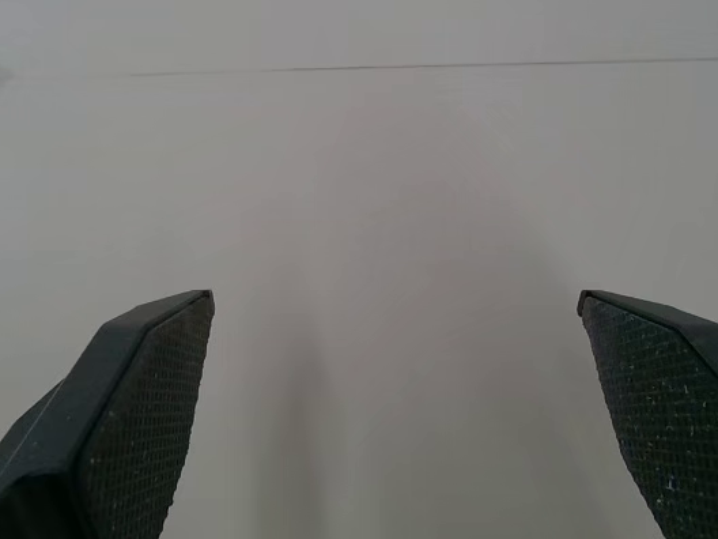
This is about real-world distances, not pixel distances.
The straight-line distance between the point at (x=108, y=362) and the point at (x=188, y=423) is 2.6 centimetres.
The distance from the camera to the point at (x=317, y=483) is 12.9 centimetres.
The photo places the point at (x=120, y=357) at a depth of 6.7 centimetres.
